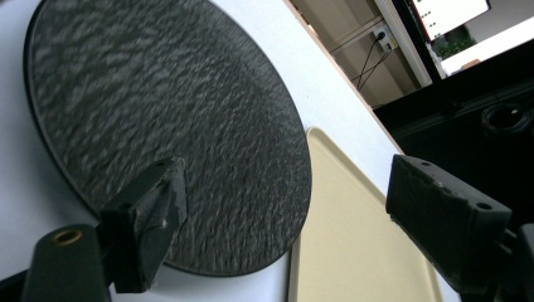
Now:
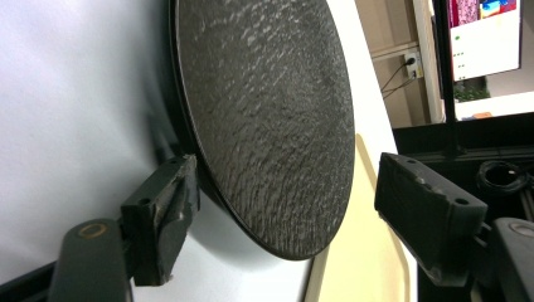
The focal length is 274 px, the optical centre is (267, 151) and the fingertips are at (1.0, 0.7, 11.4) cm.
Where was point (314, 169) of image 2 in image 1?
[262, 178]
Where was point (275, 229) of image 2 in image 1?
[211, 252]
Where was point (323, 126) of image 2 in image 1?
[265, 135]
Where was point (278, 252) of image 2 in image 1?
[218, 273]
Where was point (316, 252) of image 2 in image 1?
[274, 258]
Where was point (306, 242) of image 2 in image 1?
[258, 253]
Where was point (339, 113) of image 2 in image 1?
[281, 117]
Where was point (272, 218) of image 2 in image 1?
[208, 242]
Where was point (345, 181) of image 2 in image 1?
[303, 180]
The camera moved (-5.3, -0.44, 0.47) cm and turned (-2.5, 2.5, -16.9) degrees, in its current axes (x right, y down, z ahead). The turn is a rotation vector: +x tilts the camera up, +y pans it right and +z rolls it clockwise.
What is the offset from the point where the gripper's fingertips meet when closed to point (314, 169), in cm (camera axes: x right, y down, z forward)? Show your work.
Match in image 1: (262, 178)
Lens distortion: small
Corrected for the turn = (262, 178) rotated by (2.5, -2.5, 16.9) degrees = (244, 162)
Disparity in x = 244 - 314 = -70 px
Pixels from centre = 244 - 267 = -23 px
Depth = (focal length × move right - pixels from centre × move ahead) / disparity = (274 × (-5.3) - (-23) × 0.47) / (-70) = (-1452.2 - (-10.81)) / (-70) = -1441.39 / (-70) = 20.6 cm
Right of the camera = (x - centre x) × depth / focal length = (314 - 267) × 20.6 / 274 = 3.5 cm
Down from the camera = (y - centre y) × depth / focal length = (169 - 151) × 20.6 / 274 = 1.4 cm
Offset = (right, down, depth) - fingertips = (3.5, 1.4, 20.6) - (1.0, 0.7, 11.4) = (2.5, 0.7, 9.2) cm
If I closed now, would that point be between the fingertips? no
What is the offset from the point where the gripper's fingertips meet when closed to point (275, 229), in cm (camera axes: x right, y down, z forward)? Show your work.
Match in image 1: (211, 252)
Lens distortion: small
Corrected for the turn = (211, 252) rotated by (2.5, -2.5, 16.9) degrees = (174, 218)
Disparity in x = 174 - 275 = -101 px
Pixels from centre = 174 - 267 = -93 px
Depth = (focal length × move right - pixels from centre × move ahead) / disparity = (274 × (-5.3) - (-93) × 0.47) / (-101) = (-1452.2 - (-43.71)) / (-101) = -1408.49 / (-101) = 13.9 cm
Right of the camera = (x - centre x) × depth / focal length = (275 - 267) × 13.9 / 274 = 0.4 cm
Down from the camera = (y - centre y) × depth / focal length = (229 - 151) × 13.9 / 274 = 4.0 cm
Offset = (right, down, depth) - fingertips = (0.4, 4.0, 13.9) - (1.0, 0.7, 11.4) = (-0.6, 3.3, 2.5) cm
If I closed now, would that point be between the fingertips? no
